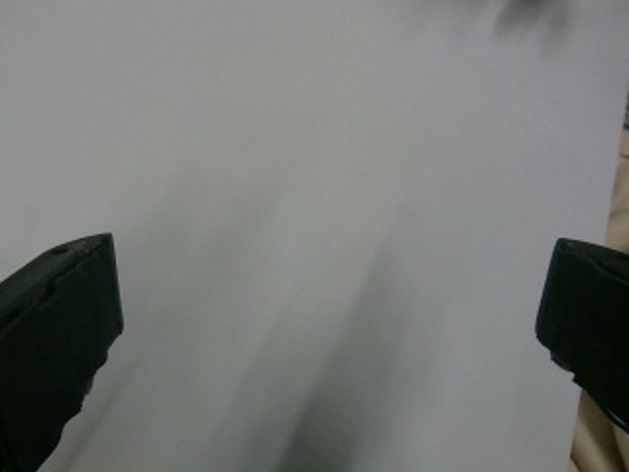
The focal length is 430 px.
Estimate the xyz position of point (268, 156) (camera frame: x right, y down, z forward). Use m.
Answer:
(-0.021, -0.036, 0.191)

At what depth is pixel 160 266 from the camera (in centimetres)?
16.0

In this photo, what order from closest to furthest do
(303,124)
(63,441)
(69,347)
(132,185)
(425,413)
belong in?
(69,347)
(63,441)
(425,413)
(132,185)
(303,124)

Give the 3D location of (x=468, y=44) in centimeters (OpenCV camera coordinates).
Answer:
(8.8, -11.0, 24.9)

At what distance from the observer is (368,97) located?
0.713ft

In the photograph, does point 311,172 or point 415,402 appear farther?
point 311,172

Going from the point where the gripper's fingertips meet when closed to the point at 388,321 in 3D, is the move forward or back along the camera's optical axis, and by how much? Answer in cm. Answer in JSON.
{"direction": "forward", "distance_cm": 5.2}

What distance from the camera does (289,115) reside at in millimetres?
204

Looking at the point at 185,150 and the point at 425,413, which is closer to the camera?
the point at 425,413

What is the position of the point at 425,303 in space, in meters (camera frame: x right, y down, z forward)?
(0.044, 0.027, 0.172)

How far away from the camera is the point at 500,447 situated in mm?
153

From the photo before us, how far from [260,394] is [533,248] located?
13.3cm

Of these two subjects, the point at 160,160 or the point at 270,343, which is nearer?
the point at 270,343

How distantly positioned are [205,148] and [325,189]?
0.056 meters

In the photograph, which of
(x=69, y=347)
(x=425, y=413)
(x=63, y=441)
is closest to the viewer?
(x=69, y=347)

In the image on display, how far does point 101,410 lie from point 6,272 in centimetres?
6.3

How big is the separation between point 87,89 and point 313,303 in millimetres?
143

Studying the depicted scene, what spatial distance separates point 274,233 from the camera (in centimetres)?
17.5

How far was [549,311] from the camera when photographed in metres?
0.087

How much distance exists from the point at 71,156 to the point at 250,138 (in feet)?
0.252

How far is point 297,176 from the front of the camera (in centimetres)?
18.9

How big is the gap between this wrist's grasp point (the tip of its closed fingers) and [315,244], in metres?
0.062

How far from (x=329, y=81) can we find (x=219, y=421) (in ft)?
0.541

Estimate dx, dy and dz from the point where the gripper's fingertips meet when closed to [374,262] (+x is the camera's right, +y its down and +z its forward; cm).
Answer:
(2.1, 0.3, 6.2)

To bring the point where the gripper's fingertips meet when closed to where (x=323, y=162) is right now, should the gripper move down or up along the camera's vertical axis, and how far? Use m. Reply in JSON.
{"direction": "up", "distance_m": 0.041}

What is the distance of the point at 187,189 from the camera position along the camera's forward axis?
0.177m

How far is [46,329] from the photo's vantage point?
63 mm
